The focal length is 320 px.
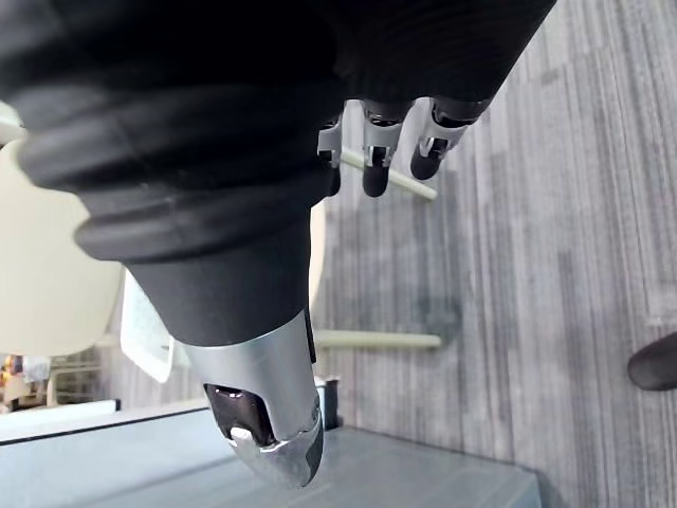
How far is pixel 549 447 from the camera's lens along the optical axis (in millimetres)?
566

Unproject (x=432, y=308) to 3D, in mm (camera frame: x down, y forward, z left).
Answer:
(101, 754, -241)

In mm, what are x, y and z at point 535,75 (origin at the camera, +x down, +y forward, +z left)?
(-386, 648, -418)

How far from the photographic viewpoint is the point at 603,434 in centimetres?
51.6

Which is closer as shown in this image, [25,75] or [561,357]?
[25,75]

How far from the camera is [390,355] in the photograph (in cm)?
82.3

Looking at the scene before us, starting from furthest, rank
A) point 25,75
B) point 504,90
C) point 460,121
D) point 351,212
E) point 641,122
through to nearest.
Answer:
point 351,212, point 504,90, point 641,122, point 460,121, point 25,75

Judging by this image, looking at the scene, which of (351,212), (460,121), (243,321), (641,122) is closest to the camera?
(243,321)

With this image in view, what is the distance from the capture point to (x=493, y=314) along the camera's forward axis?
2.158 ft

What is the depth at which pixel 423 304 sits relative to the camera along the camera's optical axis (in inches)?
30.37

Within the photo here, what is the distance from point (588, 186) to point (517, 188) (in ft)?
0.38

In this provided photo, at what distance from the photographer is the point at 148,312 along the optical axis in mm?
537

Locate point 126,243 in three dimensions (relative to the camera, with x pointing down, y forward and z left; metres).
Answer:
(-0.004, 0.062, 0.039)

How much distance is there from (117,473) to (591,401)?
0.81 meters

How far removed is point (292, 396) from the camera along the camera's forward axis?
8.5 cm

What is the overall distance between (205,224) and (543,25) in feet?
2.92

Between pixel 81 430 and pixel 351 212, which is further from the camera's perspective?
pixel 351 212

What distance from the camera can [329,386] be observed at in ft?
3.15

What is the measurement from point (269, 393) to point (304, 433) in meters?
0.02

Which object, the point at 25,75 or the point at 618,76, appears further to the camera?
the point at 618,76

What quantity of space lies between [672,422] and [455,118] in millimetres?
643

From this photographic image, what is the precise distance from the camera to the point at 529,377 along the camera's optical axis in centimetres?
60.1

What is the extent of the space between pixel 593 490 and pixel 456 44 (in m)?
0.73
